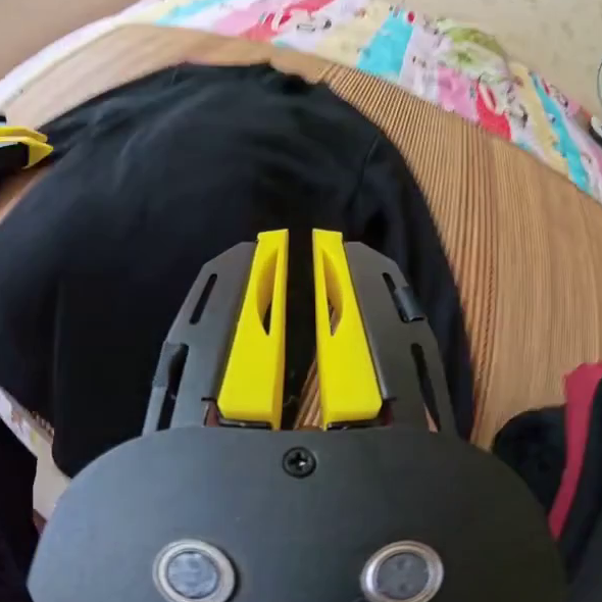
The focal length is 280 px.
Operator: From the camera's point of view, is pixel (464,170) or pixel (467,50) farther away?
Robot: pixel (467,50)
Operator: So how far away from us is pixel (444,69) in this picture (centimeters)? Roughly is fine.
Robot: 58 cm
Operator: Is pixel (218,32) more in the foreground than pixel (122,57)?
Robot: no
